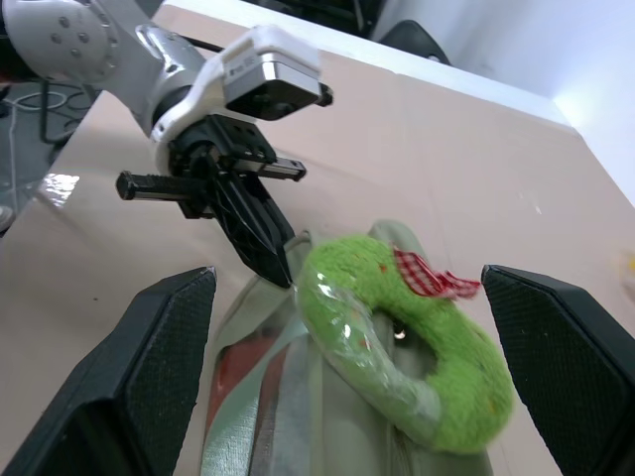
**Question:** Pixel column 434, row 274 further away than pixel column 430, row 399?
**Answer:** Yes

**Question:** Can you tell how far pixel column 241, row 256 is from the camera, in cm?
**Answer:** Maybe 22.0cm.

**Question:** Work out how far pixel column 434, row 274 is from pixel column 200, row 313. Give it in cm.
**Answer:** About 9.4cm, straight-line.

